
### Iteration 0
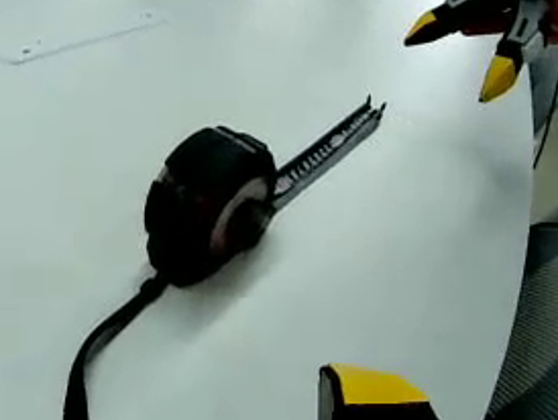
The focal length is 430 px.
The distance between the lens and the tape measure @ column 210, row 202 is 22.3 cm.

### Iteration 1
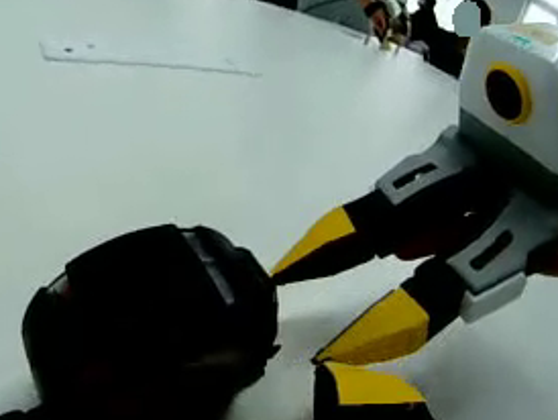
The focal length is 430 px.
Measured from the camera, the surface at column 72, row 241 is 21.6 cm away.
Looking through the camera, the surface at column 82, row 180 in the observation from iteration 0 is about 30.7 cm away.
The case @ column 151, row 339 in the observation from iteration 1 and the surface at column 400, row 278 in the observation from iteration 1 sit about 25.6 cm from each other.
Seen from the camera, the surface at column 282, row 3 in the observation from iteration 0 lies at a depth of 85.5 cm.
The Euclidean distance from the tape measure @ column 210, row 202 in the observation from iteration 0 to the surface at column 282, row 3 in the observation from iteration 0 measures 76.9 cm.
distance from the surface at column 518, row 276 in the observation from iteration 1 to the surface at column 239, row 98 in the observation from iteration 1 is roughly 38.2 cm
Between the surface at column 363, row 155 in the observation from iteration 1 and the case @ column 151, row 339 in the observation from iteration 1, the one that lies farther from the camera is the surface at column 363, row 155 in the observation from iteration 1.
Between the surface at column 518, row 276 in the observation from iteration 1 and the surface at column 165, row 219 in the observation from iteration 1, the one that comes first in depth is the surface at column 518, row 276 in the observation from iteration 1.
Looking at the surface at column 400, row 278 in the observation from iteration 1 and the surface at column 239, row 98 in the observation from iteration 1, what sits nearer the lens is the surface at column 400, row 278 in the observation from iteration 1.
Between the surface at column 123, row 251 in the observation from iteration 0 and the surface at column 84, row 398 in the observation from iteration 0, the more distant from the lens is the surface at column 123, row 251 in the observation from iteration 0.
